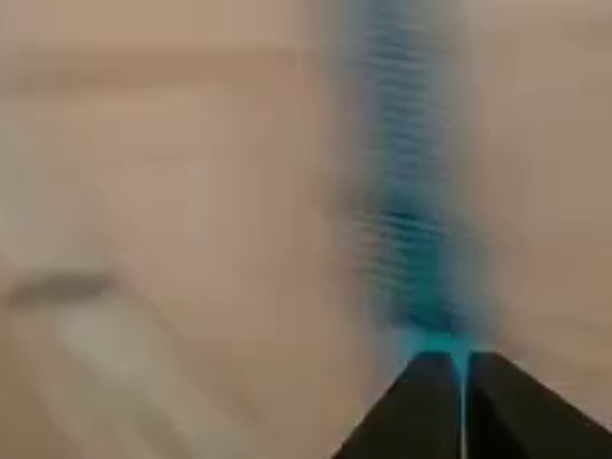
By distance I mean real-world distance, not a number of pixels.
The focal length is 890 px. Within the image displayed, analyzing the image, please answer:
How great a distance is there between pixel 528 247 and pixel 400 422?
11.5cm

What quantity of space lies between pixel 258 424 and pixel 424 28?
0.10m

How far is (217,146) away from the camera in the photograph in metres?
0.20

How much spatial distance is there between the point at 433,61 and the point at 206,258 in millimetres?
68

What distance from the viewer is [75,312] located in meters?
0.21

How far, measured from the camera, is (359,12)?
7.70 inches

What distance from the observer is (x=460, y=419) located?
8.6cm

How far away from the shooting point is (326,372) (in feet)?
0.66

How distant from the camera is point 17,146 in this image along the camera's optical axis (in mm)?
213

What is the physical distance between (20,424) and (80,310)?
0.105 ft

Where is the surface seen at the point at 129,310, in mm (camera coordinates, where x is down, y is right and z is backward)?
(19, -41, -210)

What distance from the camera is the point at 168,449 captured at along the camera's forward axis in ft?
0.69

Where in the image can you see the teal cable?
(386, 83)

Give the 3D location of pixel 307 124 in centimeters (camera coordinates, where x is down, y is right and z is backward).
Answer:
(-2.4, 0.1, -19.9)

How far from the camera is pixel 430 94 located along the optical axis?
0.635ft
